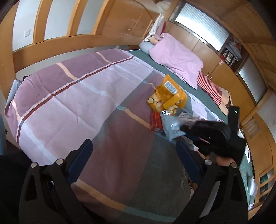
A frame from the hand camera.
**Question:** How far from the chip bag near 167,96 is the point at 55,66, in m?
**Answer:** Around 0.360m.

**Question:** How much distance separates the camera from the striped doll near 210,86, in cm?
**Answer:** I'd say 84.8cm.

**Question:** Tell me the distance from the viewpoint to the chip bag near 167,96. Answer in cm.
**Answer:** About 28.2cm.

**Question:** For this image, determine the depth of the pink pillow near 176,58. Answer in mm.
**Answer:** I'd estimate 723mm.

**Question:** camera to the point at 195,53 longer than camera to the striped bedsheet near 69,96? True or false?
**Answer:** True.

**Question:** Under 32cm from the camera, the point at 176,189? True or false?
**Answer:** True.

